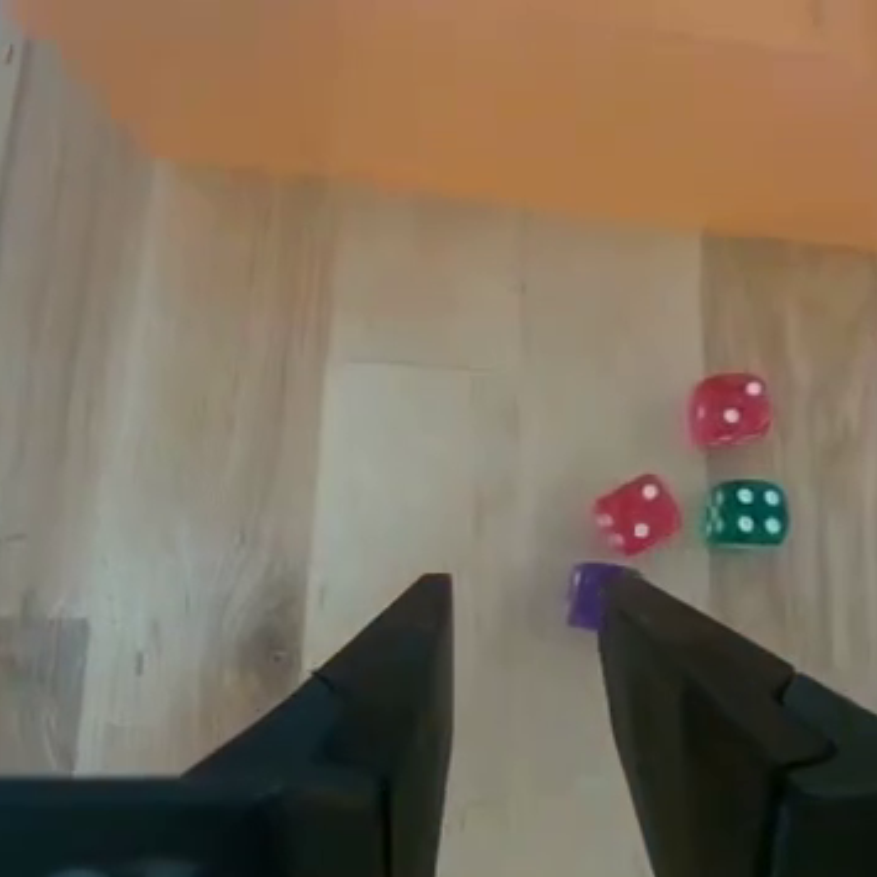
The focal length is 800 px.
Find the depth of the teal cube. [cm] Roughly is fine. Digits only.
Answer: 17
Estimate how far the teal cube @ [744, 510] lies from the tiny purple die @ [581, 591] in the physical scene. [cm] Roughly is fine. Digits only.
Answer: 4
